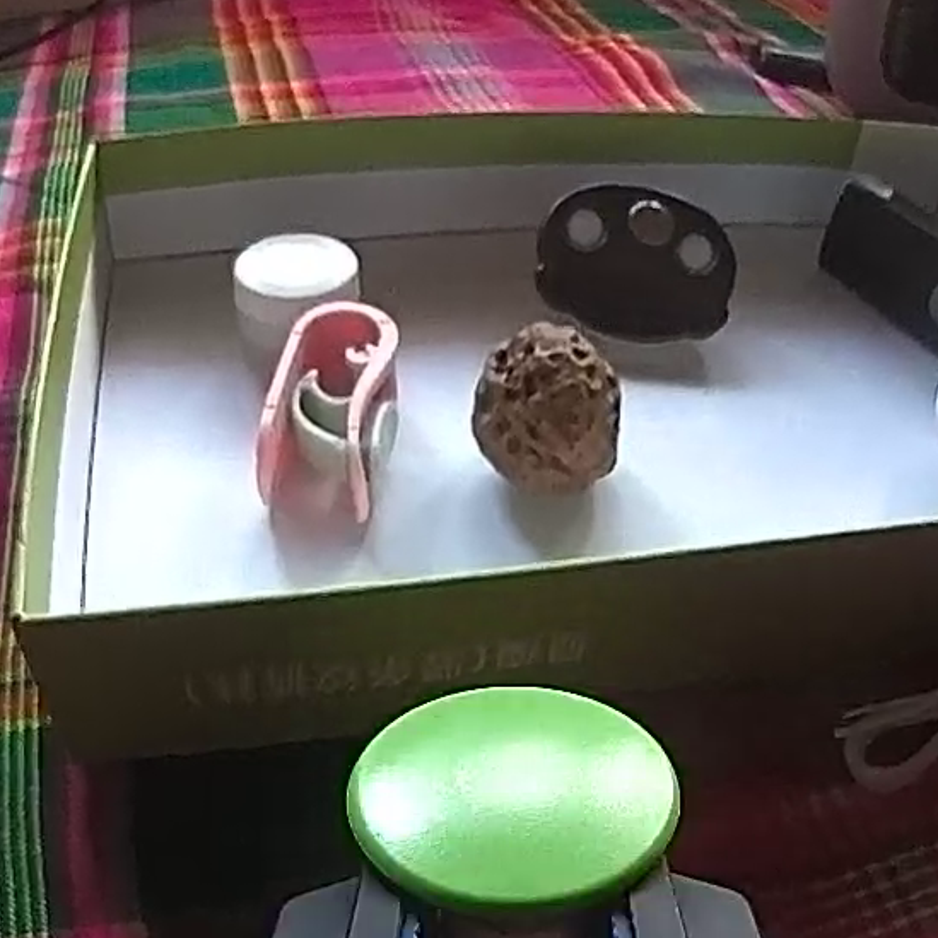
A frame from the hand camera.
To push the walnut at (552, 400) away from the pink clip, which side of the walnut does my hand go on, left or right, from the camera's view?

left

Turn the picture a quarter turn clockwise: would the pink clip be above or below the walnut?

above

